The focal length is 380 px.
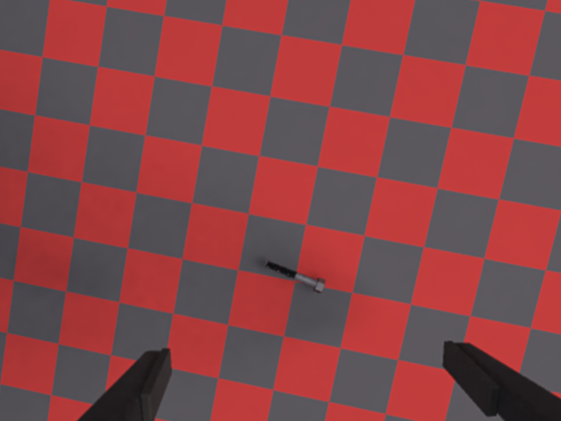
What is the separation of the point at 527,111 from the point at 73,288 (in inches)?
6.68

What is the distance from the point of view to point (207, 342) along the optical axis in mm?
137

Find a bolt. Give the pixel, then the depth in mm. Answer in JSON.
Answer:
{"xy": [298, 277], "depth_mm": 132}

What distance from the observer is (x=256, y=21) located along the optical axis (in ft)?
0.434

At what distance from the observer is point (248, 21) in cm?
13.2

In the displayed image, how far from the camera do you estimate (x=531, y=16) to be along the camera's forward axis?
5.22 inches

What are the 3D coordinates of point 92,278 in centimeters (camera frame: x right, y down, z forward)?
(-7.0, 2.5, 13.6)

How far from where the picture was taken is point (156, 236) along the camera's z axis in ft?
0.444

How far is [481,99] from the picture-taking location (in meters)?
0.134

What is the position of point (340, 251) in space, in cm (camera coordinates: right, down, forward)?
(2.1, 1.5, 13.6)

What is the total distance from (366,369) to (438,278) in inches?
1.63

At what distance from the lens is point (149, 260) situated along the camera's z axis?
136 millimetres

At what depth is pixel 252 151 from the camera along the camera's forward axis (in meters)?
0.134
